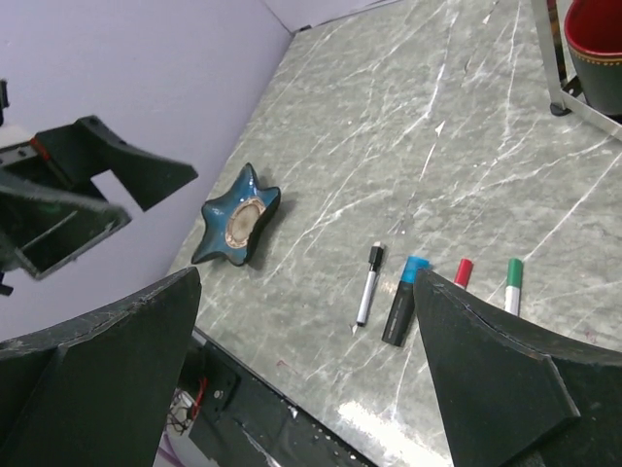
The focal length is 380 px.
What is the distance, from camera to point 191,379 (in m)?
0.582

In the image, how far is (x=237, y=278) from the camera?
0.667 meters

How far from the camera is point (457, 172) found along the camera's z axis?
1.595ft

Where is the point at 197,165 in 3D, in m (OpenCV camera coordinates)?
(-0.272, -0.148, 0.861)

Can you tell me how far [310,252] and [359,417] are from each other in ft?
0.799

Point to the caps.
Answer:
(417, 266)

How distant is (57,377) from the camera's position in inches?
2.78

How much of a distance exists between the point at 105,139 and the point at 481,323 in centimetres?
34.8

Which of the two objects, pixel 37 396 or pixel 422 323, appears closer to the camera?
pixel 37 396

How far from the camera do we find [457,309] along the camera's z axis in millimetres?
104

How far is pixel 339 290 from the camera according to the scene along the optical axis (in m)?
0.520

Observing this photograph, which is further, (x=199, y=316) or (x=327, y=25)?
(x=327, y=25)

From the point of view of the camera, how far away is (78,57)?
67.2 centimetres

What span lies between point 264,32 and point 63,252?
82.6cm

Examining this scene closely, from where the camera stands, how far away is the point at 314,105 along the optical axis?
752mm

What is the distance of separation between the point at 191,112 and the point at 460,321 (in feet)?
2.767

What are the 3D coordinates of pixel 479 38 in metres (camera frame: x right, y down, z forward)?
(0.240, -0.287, 0.562)

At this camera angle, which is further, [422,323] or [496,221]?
[496,221]
